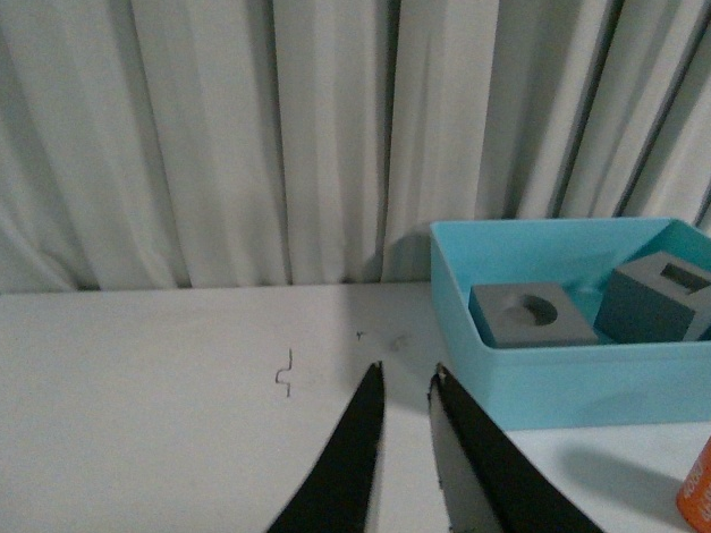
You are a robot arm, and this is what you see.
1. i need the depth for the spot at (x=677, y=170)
Around 53.8 centimeters.
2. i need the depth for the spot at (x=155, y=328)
Around 53.7 centimeters.
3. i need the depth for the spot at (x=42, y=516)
Around 34.5 centimeters.
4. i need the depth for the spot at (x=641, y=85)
Around 48.2 centimeters.
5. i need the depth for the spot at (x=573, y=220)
Around 55.2 centimeters.
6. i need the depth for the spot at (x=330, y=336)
Around 52.4 centimeters.
